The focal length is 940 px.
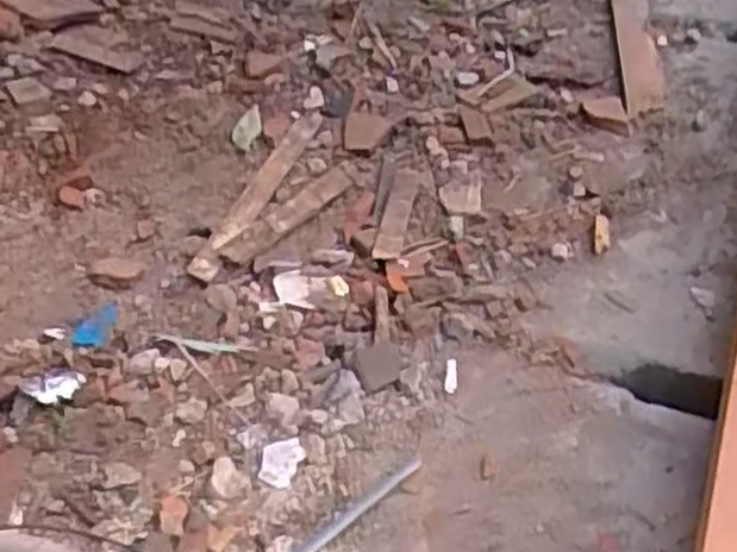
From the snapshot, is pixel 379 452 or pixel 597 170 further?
pixel 597 170

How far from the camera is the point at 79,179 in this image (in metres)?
0.95

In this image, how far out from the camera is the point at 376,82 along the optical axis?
3.741ft

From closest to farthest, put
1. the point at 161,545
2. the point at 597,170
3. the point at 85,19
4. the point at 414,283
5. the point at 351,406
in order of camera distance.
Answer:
1. the point at 161,545
2. the point at 351,406
3. the point at 414,283
4. the point at 597,170
5. the point at 85,19

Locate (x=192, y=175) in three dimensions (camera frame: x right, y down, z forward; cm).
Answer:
(-18.5, -10.6, 98.9)

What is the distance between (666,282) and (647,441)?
7.58 inches

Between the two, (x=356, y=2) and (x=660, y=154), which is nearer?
(x=660, y=154)

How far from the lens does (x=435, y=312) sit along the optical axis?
0.85 m

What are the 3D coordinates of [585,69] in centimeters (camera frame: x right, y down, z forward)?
(26.9, -25.6, 117.5)

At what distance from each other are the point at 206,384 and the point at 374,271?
0.20 metres

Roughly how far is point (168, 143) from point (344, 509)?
1.616 ft

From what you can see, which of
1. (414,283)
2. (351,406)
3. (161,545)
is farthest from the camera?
(414,283)

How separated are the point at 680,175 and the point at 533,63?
0.27 m

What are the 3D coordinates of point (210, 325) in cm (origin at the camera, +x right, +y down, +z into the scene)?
(-14.0, 4.4, 83.2)

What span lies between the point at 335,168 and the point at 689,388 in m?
0.42

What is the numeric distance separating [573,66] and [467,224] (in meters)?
0.35

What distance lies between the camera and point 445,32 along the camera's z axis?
1223 millimetres

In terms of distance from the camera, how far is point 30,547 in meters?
0.51

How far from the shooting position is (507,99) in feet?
3.66

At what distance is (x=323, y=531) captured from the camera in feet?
2.28

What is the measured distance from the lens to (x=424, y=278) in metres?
0.88

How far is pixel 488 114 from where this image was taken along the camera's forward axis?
1093mm
